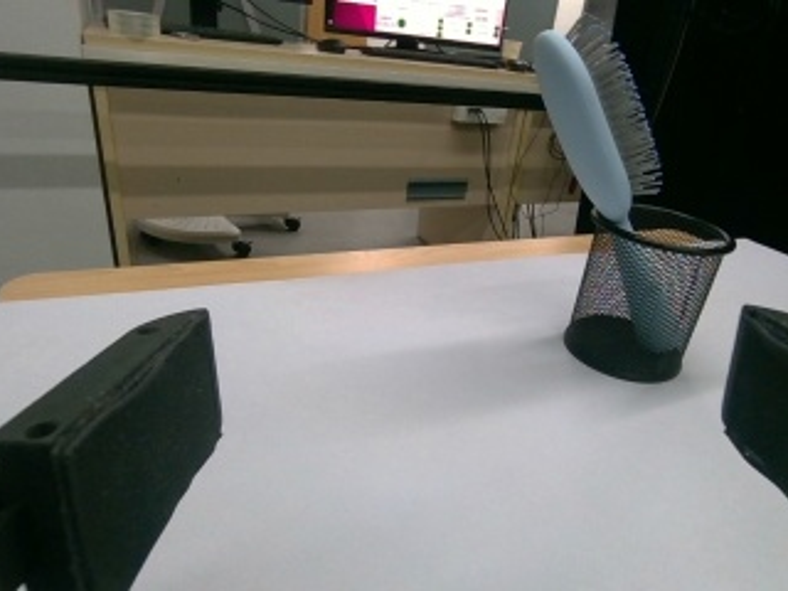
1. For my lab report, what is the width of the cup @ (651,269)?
74mm
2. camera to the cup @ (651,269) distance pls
322mm
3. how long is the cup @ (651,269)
126mm
